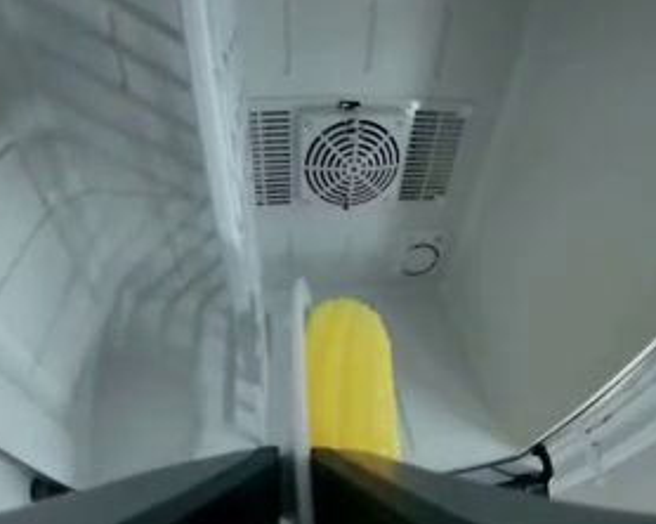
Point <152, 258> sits 33.2 cm from the camera.
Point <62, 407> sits 22.8 cm from the camera.
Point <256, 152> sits 27.5 cm from the camera.
